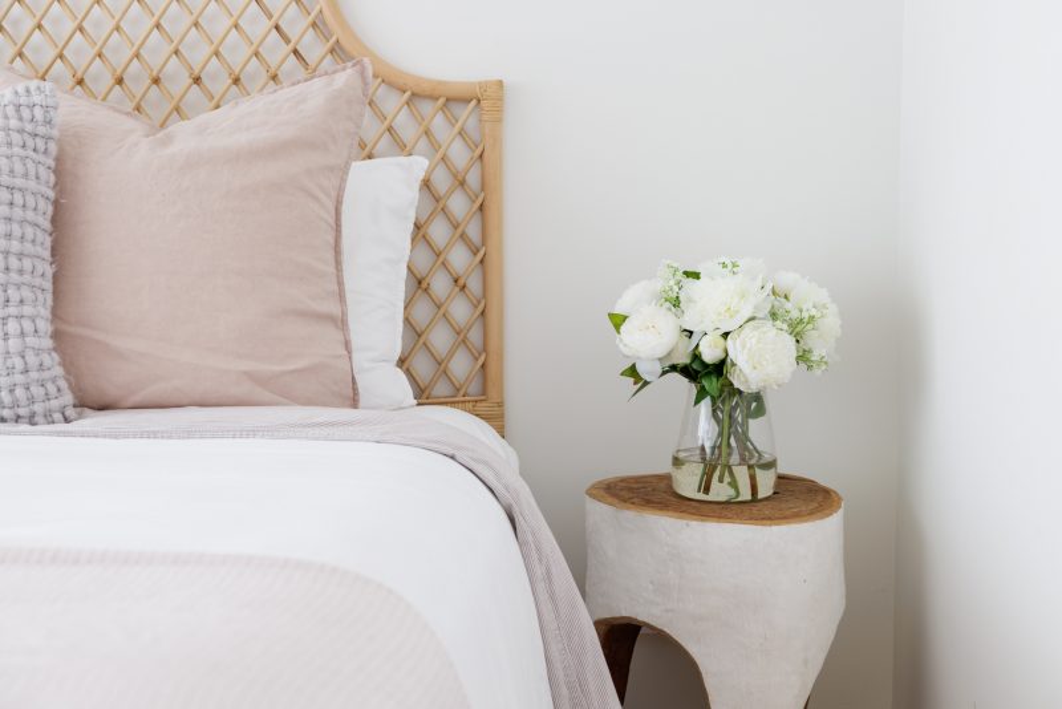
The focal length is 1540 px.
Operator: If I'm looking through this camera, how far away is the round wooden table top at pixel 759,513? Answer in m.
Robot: About 2.41 m.
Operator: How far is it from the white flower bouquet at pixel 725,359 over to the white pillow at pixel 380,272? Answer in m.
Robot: About 0.61 m.
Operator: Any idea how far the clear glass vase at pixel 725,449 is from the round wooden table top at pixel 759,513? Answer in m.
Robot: About 0.13 m.
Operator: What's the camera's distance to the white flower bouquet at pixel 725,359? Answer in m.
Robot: About 2.44 m.
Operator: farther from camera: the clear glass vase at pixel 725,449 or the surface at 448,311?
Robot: The surface at 448,311.
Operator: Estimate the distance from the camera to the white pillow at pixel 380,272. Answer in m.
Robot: About 2.63 m.
